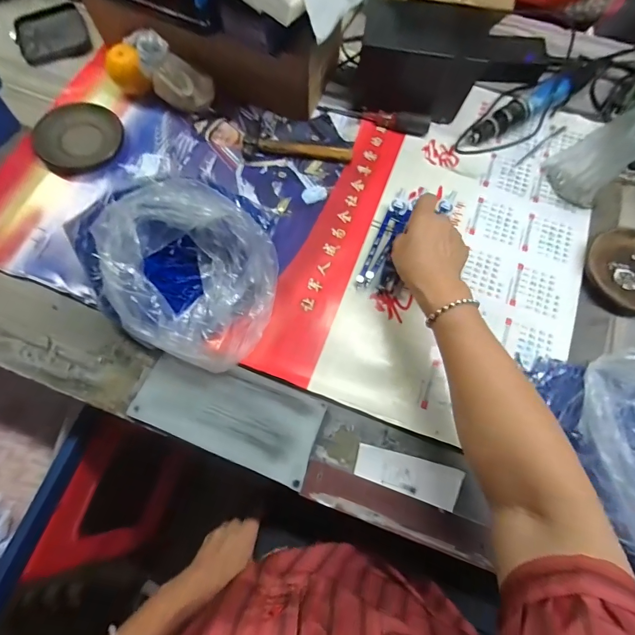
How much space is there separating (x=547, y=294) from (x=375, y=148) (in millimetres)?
308

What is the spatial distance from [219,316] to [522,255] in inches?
15.65

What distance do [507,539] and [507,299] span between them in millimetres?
286

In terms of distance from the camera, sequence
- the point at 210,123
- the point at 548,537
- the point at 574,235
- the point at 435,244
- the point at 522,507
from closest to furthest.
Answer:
1. the point at 548,537
2. the point at 522,507
3. the point at 435,244
4. the point at 574,235
5. the point at 210,123

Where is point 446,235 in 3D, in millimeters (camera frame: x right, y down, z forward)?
(137, -87, 392)

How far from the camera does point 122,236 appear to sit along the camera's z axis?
0.366 m

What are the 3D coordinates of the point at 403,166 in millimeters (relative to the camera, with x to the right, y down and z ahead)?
(123, -217, 527)

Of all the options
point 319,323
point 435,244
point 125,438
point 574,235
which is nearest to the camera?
point 435,244

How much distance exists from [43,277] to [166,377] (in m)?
0.213

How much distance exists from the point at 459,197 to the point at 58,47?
67.1cm

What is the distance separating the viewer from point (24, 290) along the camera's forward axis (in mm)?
441

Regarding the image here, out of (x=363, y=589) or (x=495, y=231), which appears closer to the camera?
(x=363, y=589)

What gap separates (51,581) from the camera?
23.85 inches

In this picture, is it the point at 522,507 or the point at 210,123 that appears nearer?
the point at 522,507

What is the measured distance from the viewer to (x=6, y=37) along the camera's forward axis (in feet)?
1.936

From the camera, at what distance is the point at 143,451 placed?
805mm

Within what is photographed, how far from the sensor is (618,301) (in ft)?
1.474

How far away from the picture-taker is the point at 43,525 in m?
0.498

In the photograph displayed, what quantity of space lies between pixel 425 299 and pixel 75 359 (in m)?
0.396

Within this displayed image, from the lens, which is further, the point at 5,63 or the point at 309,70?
the point at 5,63

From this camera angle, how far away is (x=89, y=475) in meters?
0.592

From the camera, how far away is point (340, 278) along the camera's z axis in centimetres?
46.9

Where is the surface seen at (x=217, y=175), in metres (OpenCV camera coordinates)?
(-0.140, -0.200, 0.515)
